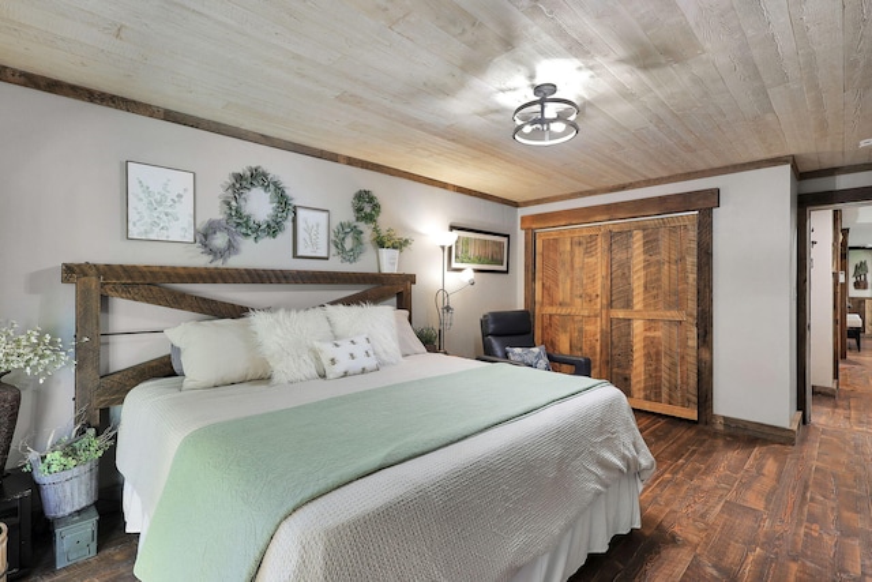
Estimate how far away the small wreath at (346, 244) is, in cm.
347.5
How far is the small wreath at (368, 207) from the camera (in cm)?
356.4
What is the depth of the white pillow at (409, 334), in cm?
339.6
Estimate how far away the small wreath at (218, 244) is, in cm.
277.1
